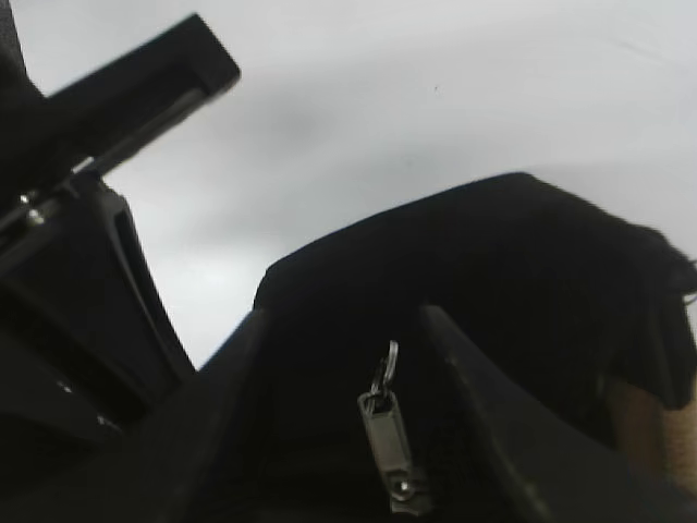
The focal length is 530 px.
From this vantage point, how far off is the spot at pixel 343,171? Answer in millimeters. The depth is 317 mm.
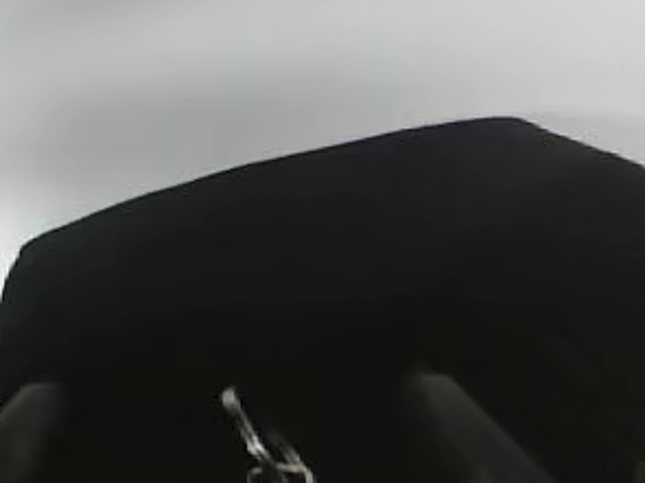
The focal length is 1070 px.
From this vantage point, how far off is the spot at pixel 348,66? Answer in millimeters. The depth is 337 mm.
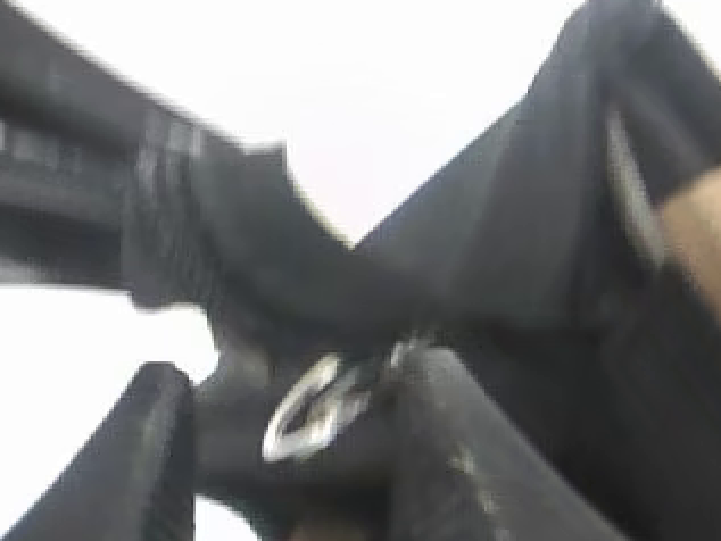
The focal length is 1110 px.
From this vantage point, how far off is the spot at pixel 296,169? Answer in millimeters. The depth is 376 mm.
